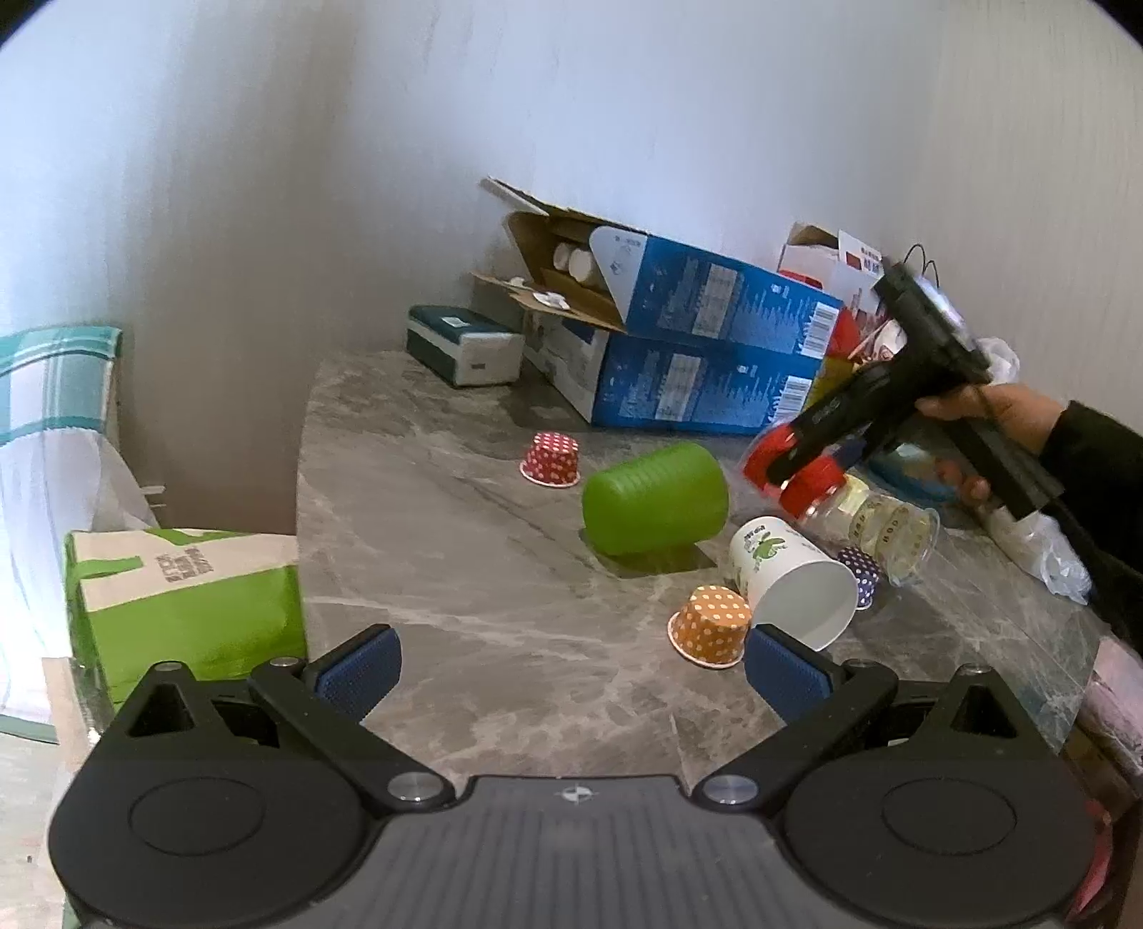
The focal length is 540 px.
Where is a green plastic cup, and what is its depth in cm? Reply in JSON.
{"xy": [654, 500], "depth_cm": 33.1}
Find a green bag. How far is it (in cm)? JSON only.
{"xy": [186, 601], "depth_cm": 30.5}
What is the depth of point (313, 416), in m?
0.44
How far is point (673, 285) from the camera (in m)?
0.47
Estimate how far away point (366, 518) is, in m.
0.34
